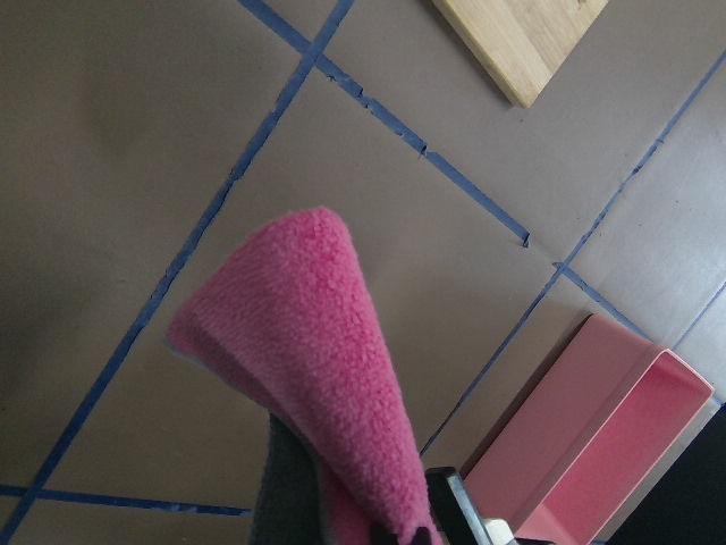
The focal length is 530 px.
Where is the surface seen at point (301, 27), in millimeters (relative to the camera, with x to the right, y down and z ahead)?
(-41, -164, 348)

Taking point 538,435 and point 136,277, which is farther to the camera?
point 538,435

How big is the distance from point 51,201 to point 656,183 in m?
0.63

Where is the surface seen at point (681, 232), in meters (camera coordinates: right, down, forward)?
(0.429, -0.059, 0.712)

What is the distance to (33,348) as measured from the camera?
36.1 centimetres

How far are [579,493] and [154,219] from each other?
2.562ft

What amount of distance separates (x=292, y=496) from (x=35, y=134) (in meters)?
0.26

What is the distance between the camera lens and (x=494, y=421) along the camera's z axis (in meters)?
0.70

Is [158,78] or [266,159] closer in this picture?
[158,78]

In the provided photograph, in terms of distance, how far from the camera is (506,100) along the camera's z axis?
46.0 cm

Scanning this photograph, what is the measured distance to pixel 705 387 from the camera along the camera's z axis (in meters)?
0.77

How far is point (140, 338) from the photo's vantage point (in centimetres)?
39.7

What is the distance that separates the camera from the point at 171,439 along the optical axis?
0.46 meters

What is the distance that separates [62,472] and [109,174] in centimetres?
24.9

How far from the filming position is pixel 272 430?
0.689ft

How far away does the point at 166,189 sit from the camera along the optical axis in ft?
1.16

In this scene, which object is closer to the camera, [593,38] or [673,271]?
[593,38]

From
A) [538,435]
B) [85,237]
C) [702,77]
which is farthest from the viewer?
[538,435]

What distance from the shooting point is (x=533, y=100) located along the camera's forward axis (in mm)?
456

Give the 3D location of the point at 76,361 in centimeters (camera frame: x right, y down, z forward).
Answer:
(-20.8, 6.2, 38.1)

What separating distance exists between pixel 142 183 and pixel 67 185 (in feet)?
0.14

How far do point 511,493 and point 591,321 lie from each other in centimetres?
24.3

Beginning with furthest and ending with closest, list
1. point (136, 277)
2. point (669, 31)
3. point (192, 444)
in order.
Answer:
point (669, 31)
point (192, 444)
point (136, 277)
